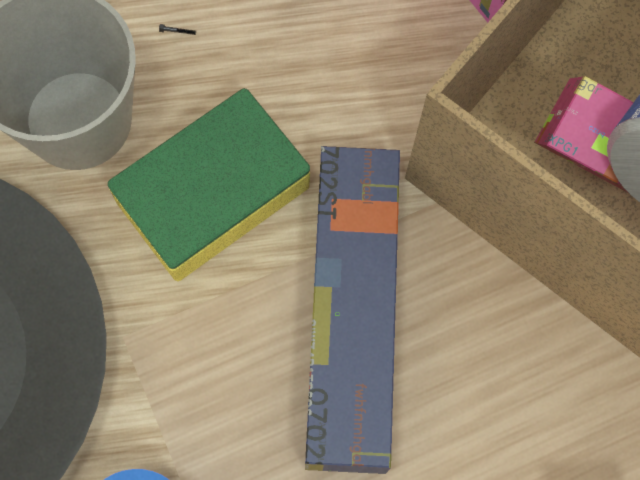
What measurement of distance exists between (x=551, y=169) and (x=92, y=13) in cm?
27.6

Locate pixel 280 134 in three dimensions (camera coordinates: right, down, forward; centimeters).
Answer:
(-2.2, -5.9, 62.2)

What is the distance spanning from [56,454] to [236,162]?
18.4 centimetres

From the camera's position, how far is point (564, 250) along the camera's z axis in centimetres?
57.3

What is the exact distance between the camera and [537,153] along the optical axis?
65.3cm

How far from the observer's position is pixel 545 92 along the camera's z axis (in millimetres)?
664

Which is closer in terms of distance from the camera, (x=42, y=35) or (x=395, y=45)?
(x=42, y=35)

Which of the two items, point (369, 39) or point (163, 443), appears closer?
point (163, 443)

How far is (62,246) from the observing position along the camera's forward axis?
2.009 ft

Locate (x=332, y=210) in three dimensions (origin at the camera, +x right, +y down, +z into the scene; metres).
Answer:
(0.007, -0.016, 0.603)

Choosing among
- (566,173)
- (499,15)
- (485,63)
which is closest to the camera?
(499,15)

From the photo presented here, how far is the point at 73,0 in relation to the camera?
0.601 m

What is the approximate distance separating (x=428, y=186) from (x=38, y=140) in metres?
0.217

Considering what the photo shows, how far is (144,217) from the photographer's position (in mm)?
606

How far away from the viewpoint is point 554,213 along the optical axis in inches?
21.45

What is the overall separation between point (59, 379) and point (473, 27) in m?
0.322

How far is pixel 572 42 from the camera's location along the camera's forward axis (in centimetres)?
67.4

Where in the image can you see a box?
[354,312]
